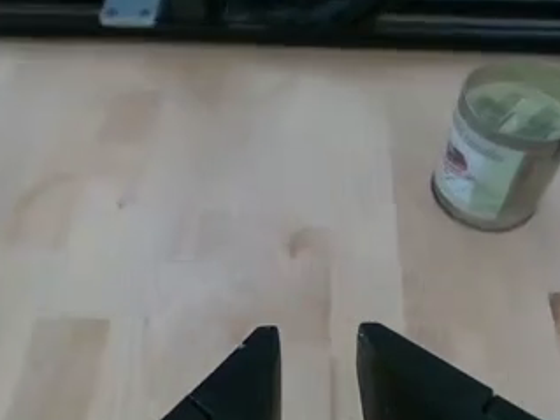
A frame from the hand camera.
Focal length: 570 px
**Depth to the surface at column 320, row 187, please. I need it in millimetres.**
Looks like 427 mm.

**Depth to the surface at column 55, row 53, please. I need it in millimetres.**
Looks like 522 mm.

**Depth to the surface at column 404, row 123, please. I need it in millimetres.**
Looks like 470 mm.

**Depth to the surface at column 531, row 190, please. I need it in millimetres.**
Looks like 375 mm.

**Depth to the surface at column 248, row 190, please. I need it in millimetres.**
Looks like 424 mm.

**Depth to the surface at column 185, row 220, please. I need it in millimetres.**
Looks like 406 mm.

